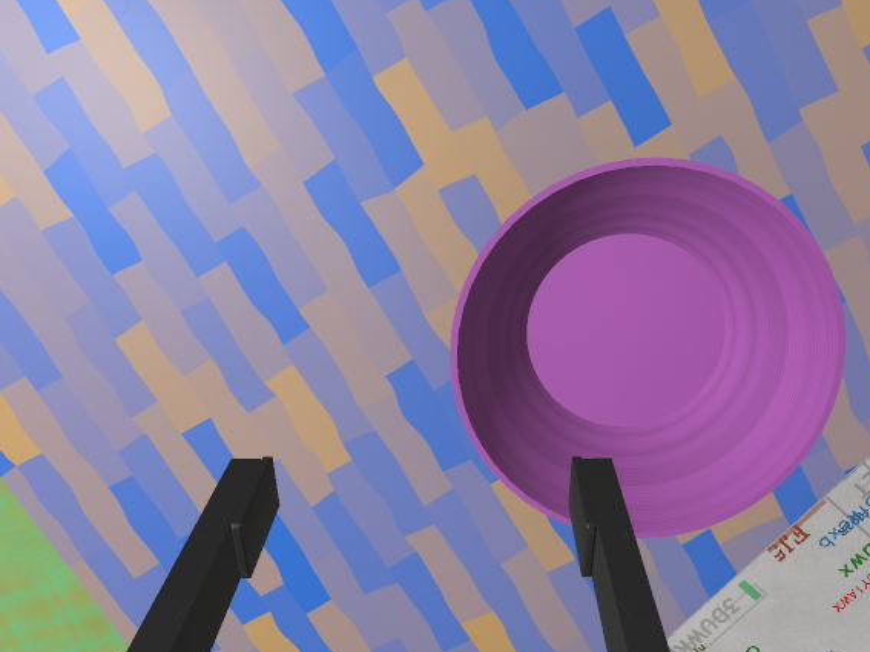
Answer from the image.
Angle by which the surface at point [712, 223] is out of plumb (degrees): 32°
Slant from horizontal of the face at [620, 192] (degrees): 60°
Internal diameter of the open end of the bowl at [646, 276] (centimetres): 8.7 centimetres
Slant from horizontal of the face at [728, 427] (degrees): 58°
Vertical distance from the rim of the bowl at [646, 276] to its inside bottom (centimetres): 2.8 centimetres
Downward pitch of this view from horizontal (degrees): 76°
